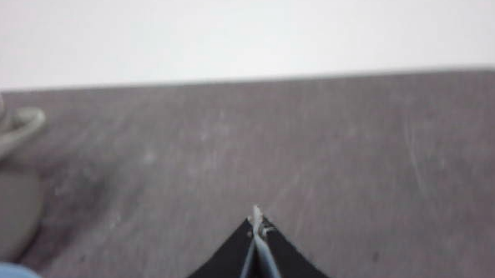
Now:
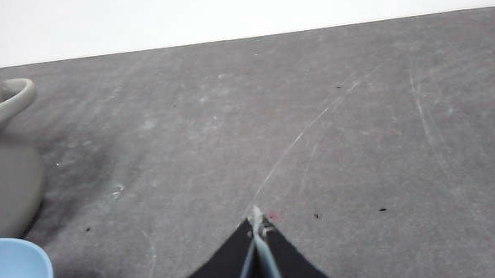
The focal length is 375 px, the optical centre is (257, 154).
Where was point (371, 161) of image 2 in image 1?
[365, 208]
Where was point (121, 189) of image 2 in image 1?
[118, 218]
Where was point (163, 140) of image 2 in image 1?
[163, 173]
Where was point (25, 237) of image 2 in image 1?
[20, 262]
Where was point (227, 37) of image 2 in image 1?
[231, 78]
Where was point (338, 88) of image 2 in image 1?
[336, 134]
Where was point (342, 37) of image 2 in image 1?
[341, 86]
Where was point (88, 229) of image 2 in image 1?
[82, 257]
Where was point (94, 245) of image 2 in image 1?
[88, 274]
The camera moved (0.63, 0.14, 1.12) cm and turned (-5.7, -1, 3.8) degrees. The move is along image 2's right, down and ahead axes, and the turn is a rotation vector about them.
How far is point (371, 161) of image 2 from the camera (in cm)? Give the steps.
In image 1: (365, 208)
Lens distortion: small
With the camera's turn undone = (365, 208) rotated by (5.7, 1, -3.8) degrees = (373, 163)
Shift in x = 373 - 371 = 2 px, too small to triangulate
Estimated depth ≈ 35.7 cm
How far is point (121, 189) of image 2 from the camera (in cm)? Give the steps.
In image 1: (118, 218)
Lens distortion: small
With the camera's turn undone = (118, 218) rotated by (5.7, 1, -3.8) degrees = (130, 189)
Shift in x = 130 - 121 = 9 px, too small to triangulate
Estimated depth ≈ 37.2 cm
